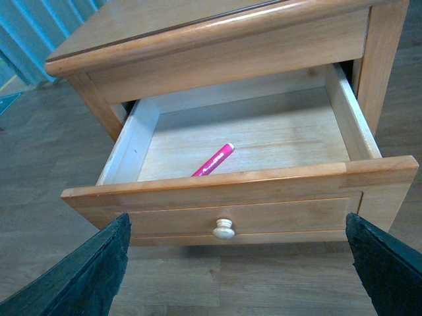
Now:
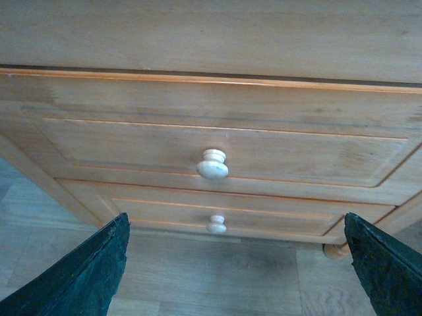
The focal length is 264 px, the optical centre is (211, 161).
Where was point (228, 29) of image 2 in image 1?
[220, 65]
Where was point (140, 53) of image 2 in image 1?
[191, 81]
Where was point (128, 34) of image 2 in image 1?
[186, 75]
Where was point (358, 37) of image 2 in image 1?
[266, 57]
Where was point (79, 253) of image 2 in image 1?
on the gripper
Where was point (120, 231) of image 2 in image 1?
on the gripper
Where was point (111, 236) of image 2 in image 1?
on the gripper
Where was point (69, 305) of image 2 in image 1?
on the gripper
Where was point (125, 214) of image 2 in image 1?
on the gripper
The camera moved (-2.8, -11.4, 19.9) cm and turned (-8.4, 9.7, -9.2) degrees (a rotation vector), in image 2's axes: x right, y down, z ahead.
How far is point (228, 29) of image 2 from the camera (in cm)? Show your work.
Match in image 1: (220, 65)
Lens distortion: small
With the camera's turn undone = (220, 65) rotated by (8.4, -9.7, 9.2) degrees = (194, 17)
Shift in x = 194 - 228 = -34 px
Pixels from centre = 194 - 211 = -17 px
Depth = (focal length · move right - pixels from centre · move ahead) / shift = (264 · (-2.8) - (-17) · 19.9) / (-34) = (-739.2 - (-338.3)) / (-34) = -400.9 / (-34) = 11.8 cm
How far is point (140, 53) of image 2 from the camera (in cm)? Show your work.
Match in image 1: (191, 81)
Lens distortion: small
With the camera's turn undone = (191, 81) rotated by (8.4, -9.7, 9.2) degrees = (160, 28)
Shift in y = 28 - 53 = -25 px
Pixels from centre = 28 - 161 = -133 px
Depth = (focal length · move down - pixels from centre · move ahead) / shift = (264 · (-11.4) - (-133) · 19.9) / (-25) = (-3009.6 - (-2646.7)) / (-25) = -362.9 / (-25) = 14.5 cm
